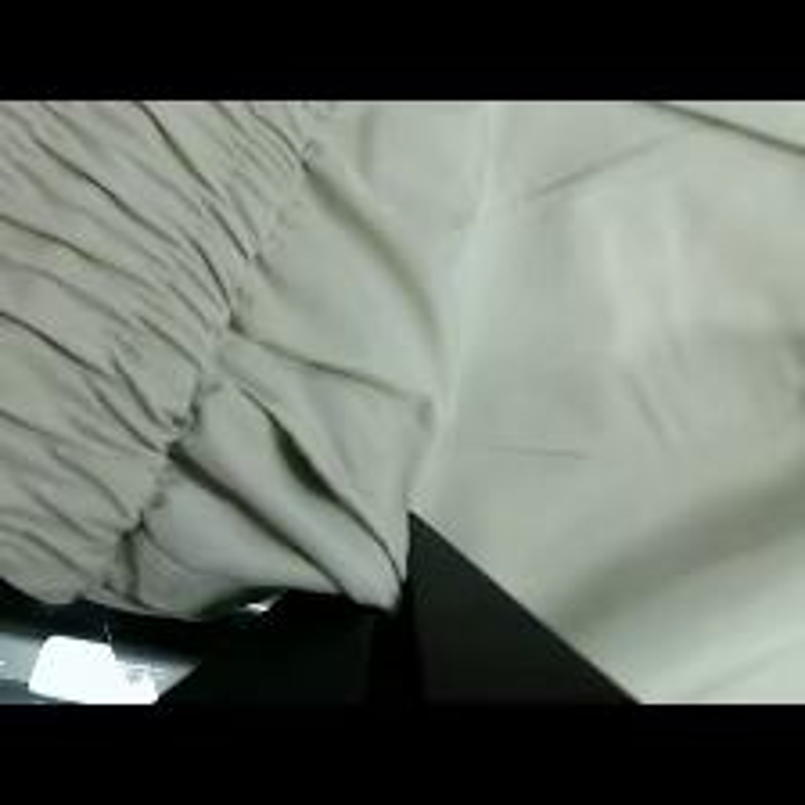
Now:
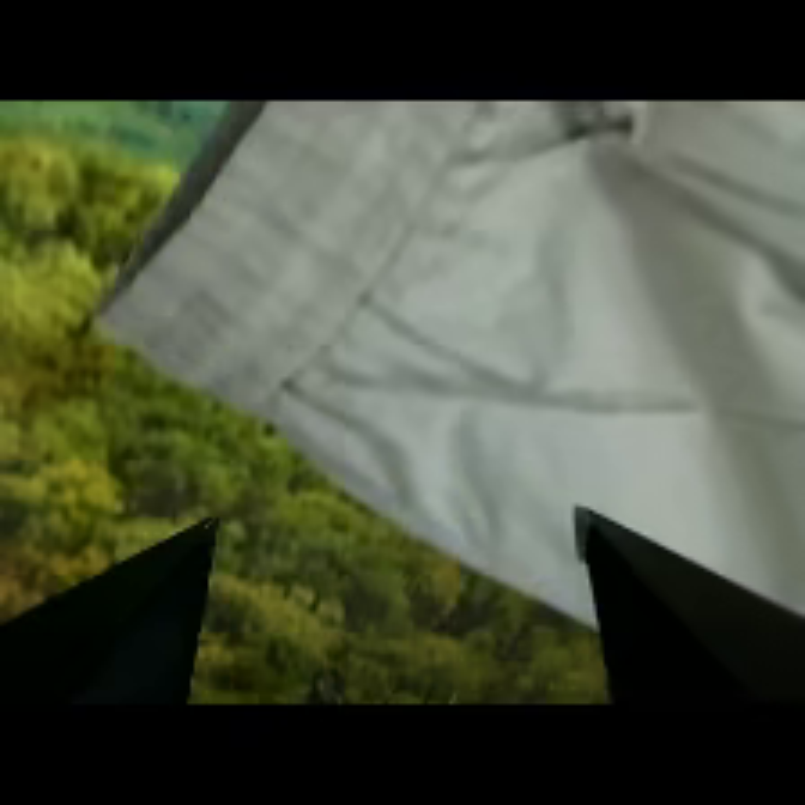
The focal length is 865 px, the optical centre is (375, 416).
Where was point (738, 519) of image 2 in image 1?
out of view
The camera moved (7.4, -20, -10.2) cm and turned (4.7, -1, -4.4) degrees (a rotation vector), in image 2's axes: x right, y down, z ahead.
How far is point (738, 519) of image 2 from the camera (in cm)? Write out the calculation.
Match in image 1: out of view, so can't triangulate
Estimated depth ≈ 34.2 cm
